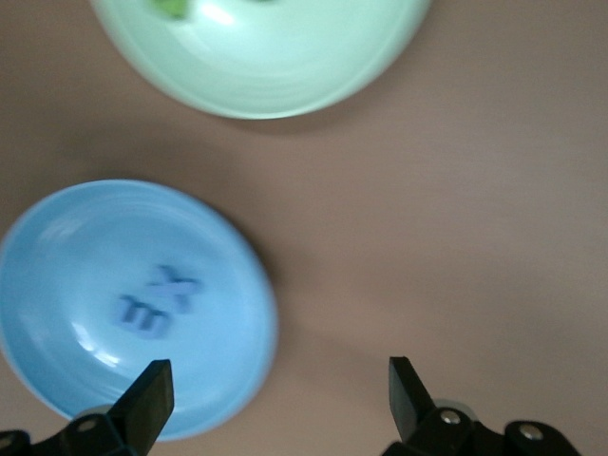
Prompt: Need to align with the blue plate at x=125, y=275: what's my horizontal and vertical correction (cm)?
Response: 12.2 centimeters left, 1.3 centimeters up

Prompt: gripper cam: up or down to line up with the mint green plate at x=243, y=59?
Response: up

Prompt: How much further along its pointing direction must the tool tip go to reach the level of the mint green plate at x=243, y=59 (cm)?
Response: 8.7 centimeters

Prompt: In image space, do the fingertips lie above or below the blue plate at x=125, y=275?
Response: below

